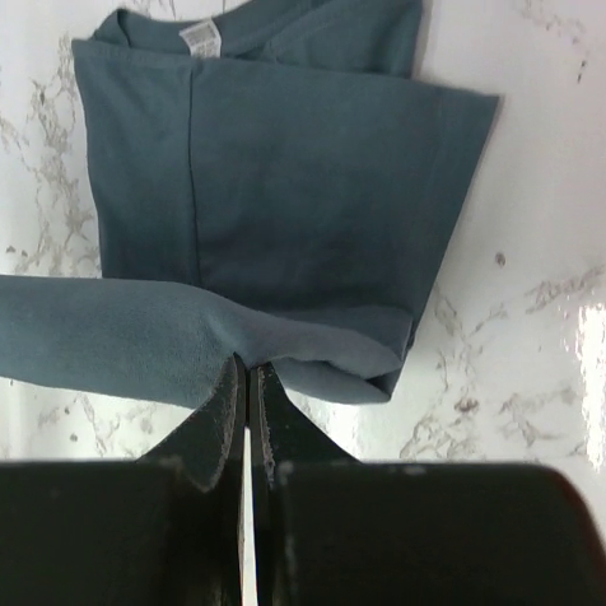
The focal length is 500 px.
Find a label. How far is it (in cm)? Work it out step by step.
Position in the image: (203, 38)
Edge pixels: (196, 25), (209, 57)
Apparent size = √((209 - 196)² + (57 - 25)²) = 35 px
Real size ≈ 2.4 cm
Distance = focal length × real size / apparent size = 500 × 2.4 / 35 = 34.3 cm
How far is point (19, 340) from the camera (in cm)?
20.4
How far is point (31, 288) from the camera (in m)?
0.207
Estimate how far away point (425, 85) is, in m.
0.267
